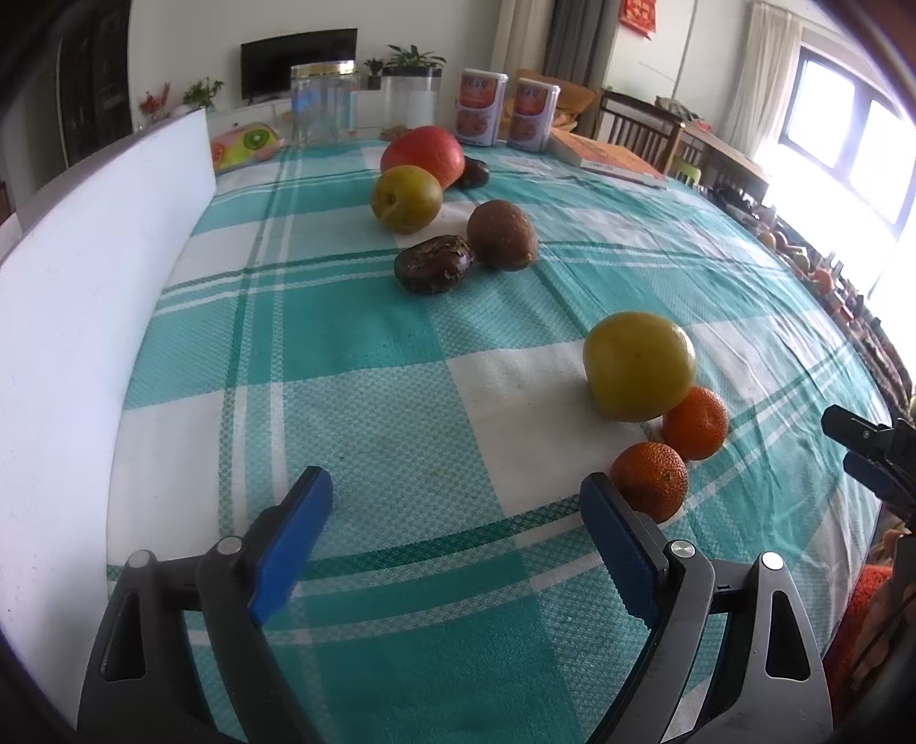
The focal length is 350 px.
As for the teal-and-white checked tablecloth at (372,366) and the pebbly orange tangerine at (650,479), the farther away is the teal-and-white checked tablecloth.
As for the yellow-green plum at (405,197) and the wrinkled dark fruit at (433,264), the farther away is the yellow-green plum.
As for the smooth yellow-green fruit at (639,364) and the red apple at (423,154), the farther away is the red apple.
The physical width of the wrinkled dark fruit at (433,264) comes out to 40mm.
